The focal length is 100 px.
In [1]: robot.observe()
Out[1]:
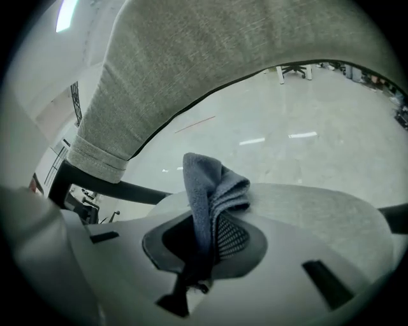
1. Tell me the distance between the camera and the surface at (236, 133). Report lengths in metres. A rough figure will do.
~0.92 metres
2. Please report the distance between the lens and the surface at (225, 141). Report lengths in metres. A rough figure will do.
~0.95 metres
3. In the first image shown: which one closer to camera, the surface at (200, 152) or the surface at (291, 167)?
the surface at (291, 167)
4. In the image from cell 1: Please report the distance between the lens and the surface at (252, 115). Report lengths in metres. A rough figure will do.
~0.96 metres
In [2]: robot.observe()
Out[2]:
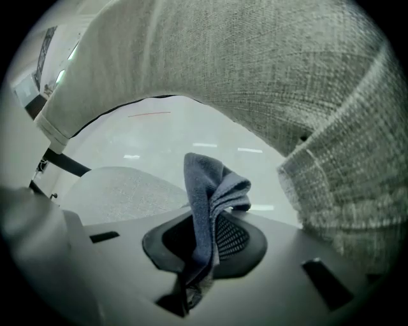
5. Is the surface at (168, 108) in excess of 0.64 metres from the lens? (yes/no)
yes
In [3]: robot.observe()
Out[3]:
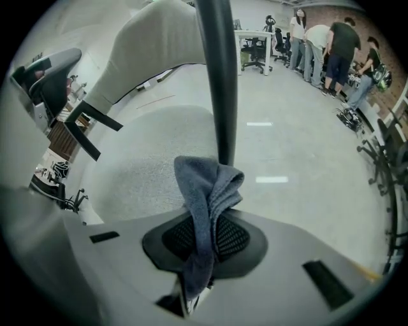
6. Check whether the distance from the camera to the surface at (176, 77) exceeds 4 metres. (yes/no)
no
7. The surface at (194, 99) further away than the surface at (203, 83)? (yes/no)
no
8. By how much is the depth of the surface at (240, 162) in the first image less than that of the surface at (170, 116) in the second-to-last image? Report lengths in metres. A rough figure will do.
0.49 metres
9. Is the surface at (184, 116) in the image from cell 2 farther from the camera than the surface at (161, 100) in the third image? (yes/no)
no
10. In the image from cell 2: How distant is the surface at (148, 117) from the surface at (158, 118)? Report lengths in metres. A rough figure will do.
~0.23 metres
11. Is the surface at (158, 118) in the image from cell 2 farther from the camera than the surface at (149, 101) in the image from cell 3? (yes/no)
no
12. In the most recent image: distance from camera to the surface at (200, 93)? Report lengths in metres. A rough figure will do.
~1.23 metres
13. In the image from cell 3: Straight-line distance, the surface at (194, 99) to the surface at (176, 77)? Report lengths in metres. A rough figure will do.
~1.69 metres
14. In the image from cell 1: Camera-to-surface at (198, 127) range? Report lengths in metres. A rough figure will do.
~1.44 metres
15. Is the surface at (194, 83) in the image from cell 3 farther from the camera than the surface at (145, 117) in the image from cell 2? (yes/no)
yes
